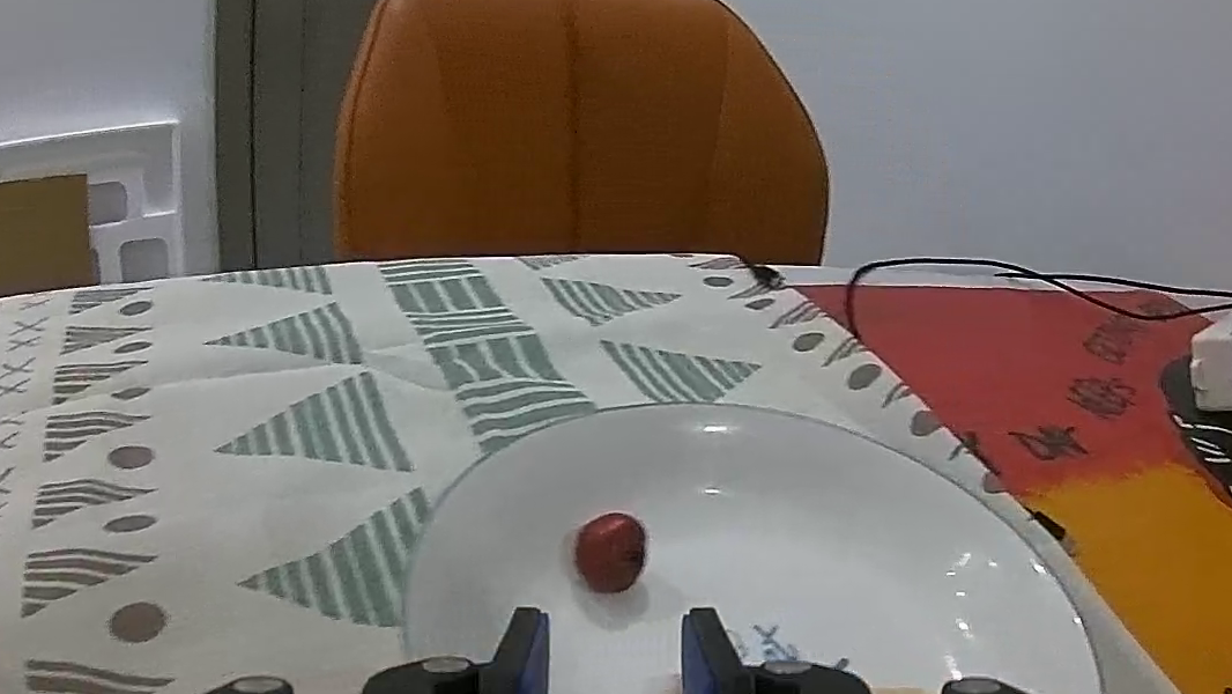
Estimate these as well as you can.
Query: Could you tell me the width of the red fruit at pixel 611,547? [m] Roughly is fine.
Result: Around 0.02 m
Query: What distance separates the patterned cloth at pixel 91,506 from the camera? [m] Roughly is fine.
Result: Around 0.27 m
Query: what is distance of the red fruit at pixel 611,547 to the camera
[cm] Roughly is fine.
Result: Around 27 cm
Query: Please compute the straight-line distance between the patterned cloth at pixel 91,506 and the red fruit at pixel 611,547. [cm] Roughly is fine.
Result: Around 19 cm
